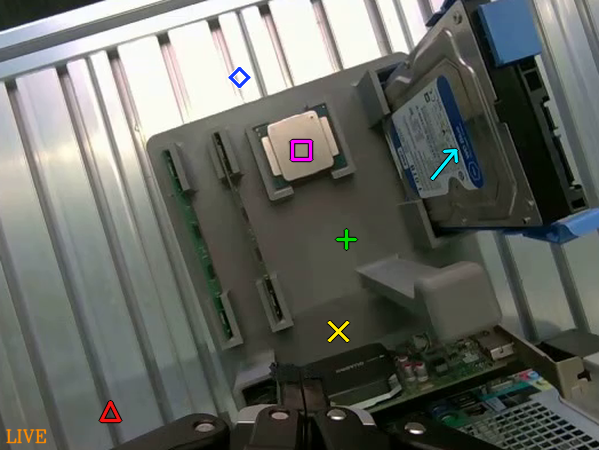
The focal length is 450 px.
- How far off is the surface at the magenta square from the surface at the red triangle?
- roughly 235 mm
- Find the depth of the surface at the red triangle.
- roughly 325 mm
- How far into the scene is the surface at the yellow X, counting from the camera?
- roughly 332 mm
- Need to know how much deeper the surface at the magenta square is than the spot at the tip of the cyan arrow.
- roughly 81 mm
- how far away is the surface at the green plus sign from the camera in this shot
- roughly 332 mm
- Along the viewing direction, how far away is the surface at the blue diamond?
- roughly 335 mm
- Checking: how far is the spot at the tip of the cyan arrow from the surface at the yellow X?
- roughly 159 mm
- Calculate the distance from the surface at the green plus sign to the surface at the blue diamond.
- roughly 146 mm
